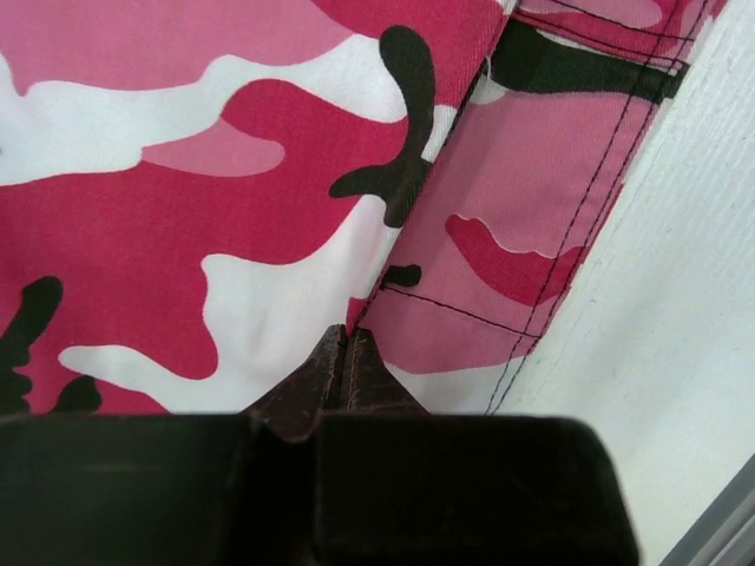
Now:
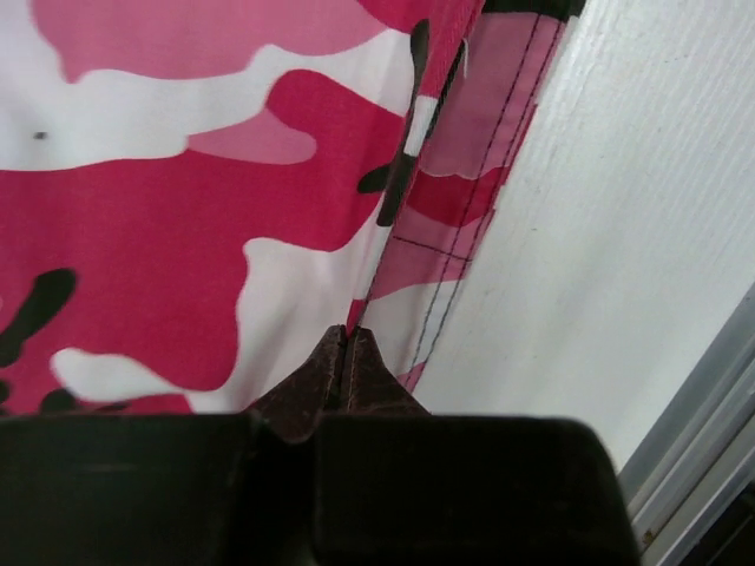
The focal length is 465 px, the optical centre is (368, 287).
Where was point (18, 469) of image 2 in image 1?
on the gripper
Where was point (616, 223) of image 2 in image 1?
[676, 299]
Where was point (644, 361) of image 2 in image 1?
[701, 438]
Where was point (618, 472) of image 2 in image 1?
[669, 549]
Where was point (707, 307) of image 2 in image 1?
out of view
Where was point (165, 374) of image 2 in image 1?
hidden
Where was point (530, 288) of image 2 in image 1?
[583, 359]
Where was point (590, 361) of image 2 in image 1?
[642, 435]
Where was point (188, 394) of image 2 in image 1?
hidden
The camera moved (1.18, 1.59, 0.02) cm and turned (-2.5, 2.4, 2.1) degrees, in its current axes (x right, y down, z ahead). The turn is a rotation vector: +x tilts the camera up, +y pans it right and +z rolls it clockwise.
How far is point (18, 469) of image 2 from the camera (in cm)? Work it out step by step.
Same point in image 1: it moves with the camera, so can't triangulate
Depth by eye ~ 3.2 cm
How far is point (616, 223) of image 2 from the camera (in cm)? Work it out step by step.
Same point in image 1: (676, 299)
Lens distortion: small
Without the rotation = (676, 299) rotated by (2.5, -2.4, -2.1) degrees = (649, 268)
Shift in y = 268 - 223 = 45 px
Pixels from centre = 268 - 287 = -19 px
Depth = (focal length * move down - pixels from centre * move ahead) / shift = (465 * 1.59 - (-19) * 0.02) / 45 = (739.35 - (-0.38)) / 45 = 739.73 / 45 = 16.4 cm
